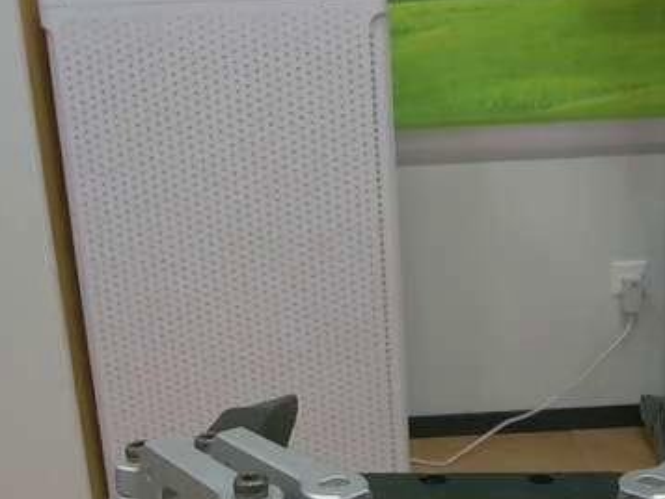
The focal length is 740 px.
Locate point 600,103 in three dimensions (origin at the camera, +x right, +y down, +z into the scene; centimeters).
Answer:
(61.7, -33.8, 162.3)

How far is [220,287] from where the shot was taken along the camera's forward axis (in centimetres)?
130.4

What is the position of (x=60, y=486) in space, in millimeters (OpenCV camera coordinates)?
(-487, 431, 1409)

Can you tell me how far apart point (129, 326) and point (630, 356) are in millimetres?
1167

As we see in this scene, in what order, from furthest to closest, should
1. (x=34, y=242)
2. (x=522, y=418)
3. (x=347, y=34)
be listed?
(x=522, y=418)
(x=34, y=242)
(x=347, y=34)

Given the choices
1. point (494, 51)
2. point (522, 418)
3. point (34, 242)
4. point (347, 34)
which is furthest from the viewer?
point (522, 418)

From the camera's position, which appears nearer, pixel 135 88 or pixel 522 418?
pixel 135 88

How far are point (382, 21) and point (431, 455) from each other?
3.400 ft

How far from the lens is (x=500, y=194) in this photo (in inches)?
66.66

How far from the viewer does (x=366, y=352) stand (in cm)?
130.7

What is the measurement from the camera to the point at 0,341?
135.3 centimetres

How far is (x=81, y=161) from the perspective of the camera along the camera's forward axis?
1.281 meters

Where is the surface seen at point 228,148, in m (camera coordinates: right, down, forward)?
(-0.168, -0.168, 1.248)

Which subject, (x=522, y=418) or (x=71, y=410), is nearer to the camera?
(x=71, y=410)

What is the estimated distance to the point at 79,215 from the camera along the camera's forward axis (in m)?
1.304

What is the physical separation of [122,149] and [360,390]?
57.8cm

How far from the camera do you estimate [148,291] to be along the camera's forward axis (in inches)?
51.99

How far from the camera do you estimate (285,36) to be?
1.199 m

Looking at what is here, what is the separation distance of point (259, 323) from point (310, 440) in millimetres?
238

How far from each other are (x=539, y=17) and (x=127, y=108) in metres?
0.914

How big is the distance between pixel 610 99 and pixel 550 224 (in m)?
0.320

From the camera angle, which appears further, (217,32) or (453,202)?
(453,202)

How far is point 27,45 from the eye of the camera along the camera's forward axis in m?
1.239
